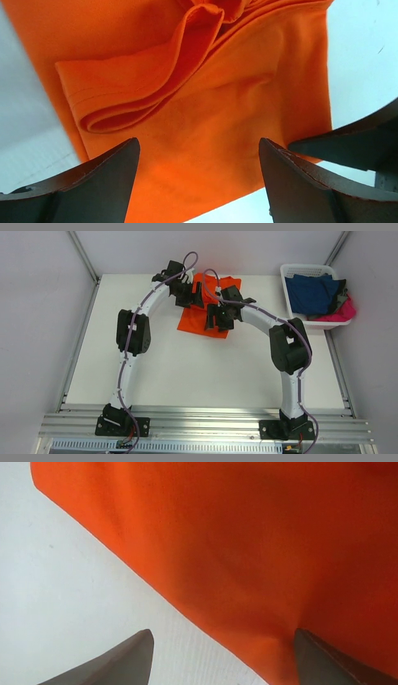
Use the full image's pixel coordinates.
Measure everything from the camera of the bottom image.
Prompt: Does the orange t-shirt located at (x=288, y=513) appear on the left or right relative to the tool tip? Reply in plain English.
Response: Right, that's it.

Prompt: Along the approach vector, what's the offset from the TCP to the orange t-shirt located at (x=288, y=513)? Reply in plain English.
Response: Around 3.2 centimetres forward.

